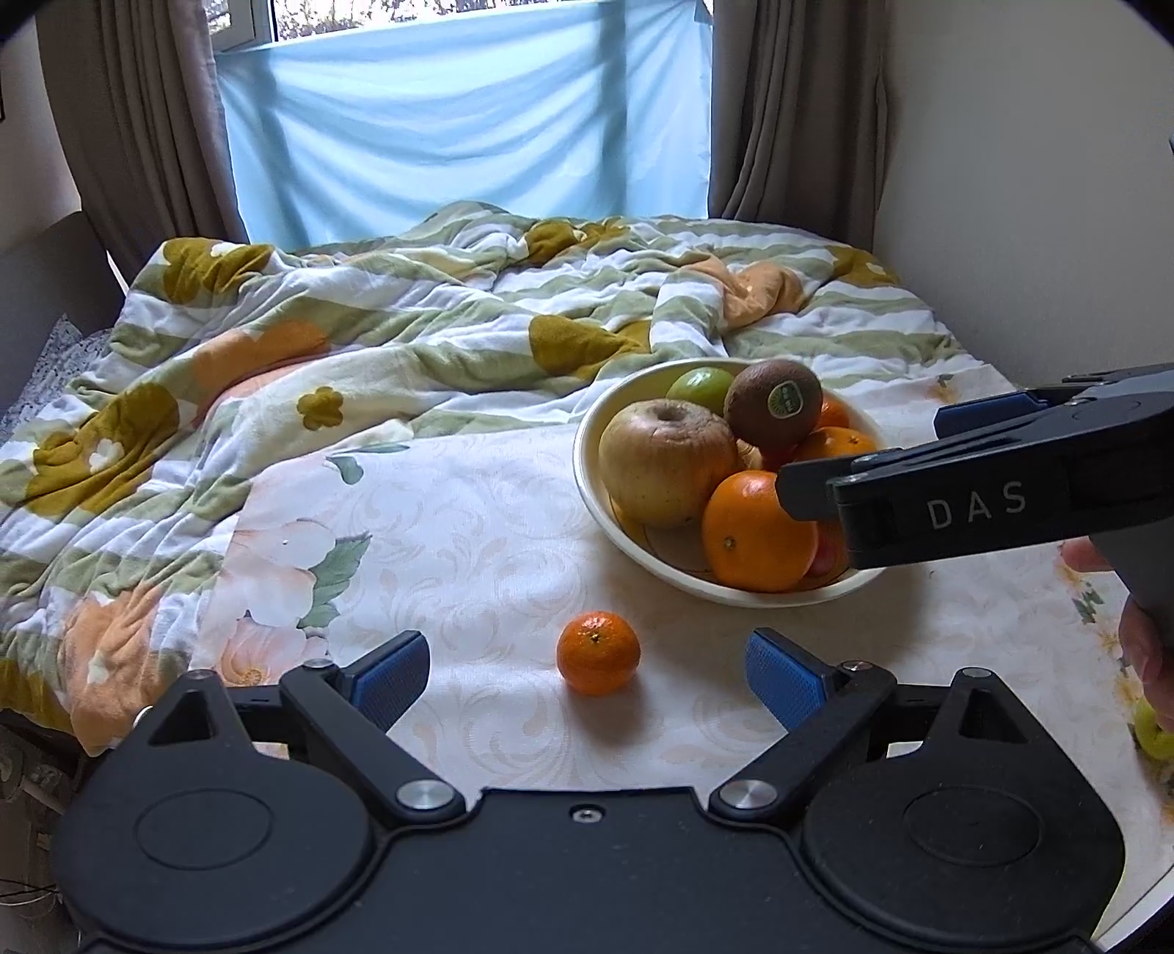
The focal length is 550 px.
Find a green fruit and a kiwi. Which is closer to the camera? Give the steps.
Green fruit: pixel (703, 385), depth ~ 30.2 cm
Kiwi: pixel (776, 398), depth ~ 26.1 cm
Comparison: 26.1 < 30.2
Closer: kiwi
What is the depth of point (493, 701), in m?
0.237
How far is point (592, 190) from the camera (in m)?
1.287
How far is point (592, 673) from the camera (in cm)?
22.4
